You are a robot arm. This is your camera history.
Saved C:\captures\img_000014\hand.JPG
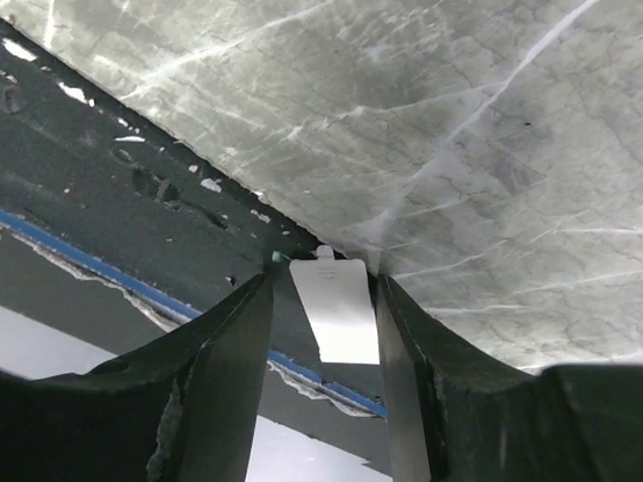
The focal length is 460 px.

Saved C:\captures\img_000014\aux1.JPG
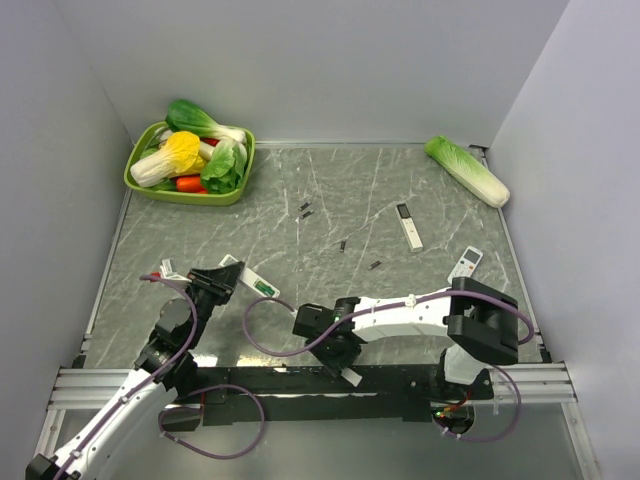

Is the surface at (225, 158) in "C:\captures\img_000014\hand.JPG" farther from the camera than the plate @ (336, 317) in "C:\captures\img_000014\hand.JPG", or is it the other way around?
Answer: the plate @ (336, 317) in "C:\captures\img_000014\hand.JPG"
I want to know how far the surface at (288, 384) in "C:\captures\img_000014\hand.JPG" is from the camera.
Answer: 8in
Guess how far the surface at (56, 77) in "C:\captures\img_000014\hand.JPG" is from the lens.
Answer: 4in
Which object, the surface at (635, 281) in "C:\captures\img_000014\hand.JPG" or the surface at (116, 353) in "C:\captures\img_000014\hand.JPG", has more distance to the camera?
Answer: the surface at (116, 353) in "C:\captures\img_000014\hand.JPG"
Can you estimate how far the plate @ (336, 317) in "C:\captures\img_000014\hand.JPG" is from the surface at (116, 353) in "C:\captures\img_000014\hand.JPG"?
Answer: 4in
